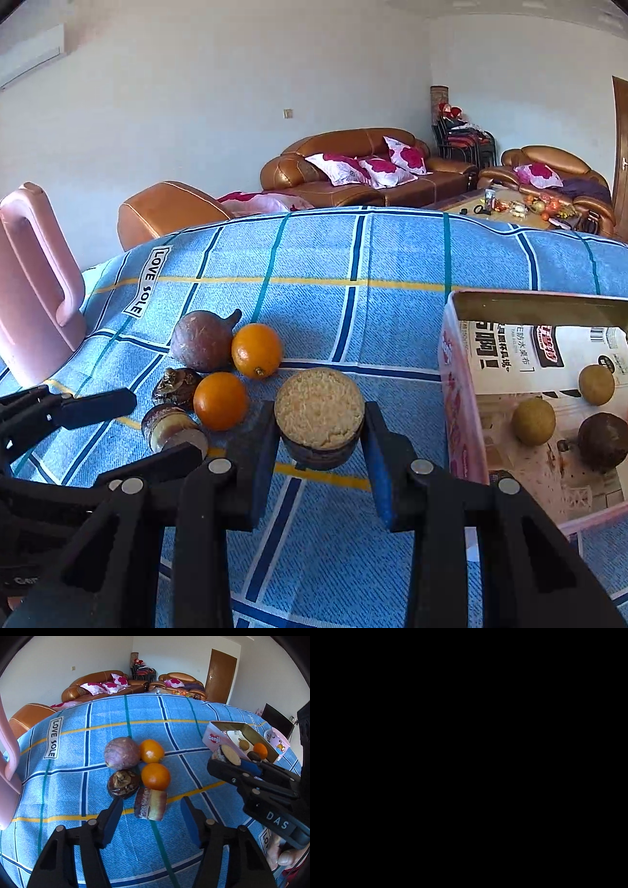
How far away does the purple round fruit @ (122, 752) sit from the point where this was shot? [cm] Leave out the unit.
13.3
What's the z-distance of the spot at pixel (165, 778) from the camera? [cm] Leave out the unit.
13.4
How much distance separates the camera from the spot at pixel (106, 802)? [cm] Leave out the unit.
13.3
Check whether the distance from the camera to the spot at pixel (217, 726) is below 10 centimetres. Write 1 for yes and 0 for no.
0
